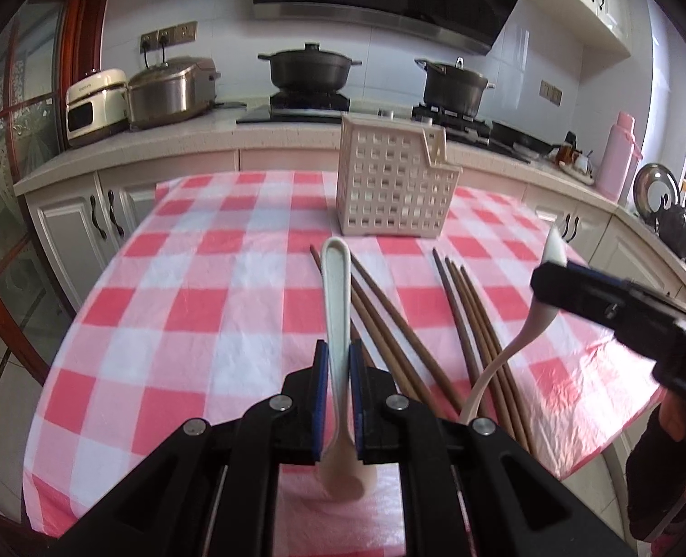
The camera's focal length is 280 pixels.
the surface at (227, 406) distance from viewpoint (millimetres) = 172
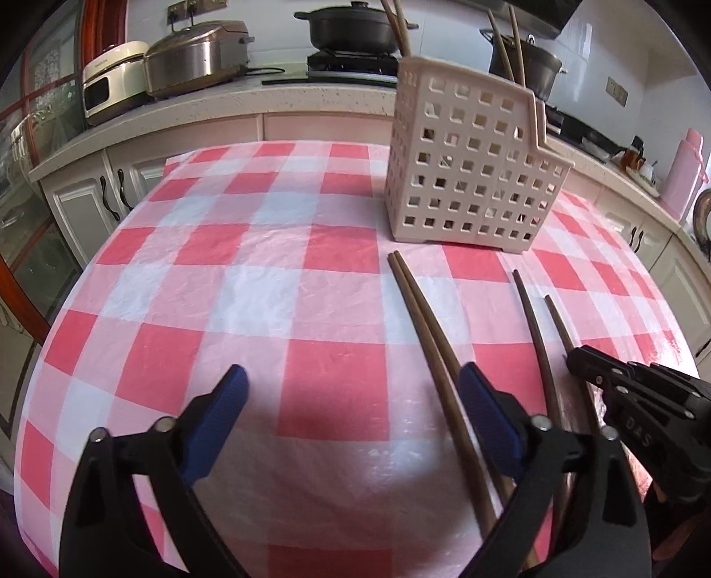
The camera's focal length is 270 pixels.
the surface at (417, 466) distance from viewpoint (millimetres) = 112
